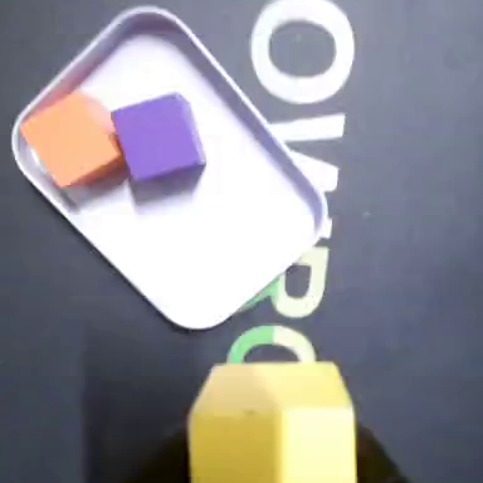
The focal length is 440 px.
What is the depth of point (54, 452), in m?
0.21
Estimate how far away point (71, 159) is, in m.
0.16
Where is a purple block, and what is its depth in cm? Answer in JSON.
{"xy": [159, 136], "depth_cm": 15.7}
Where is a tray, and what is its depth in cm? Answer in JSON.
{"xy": [195, 249], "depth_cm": 19.1}
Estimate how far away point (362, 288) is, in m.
0.20
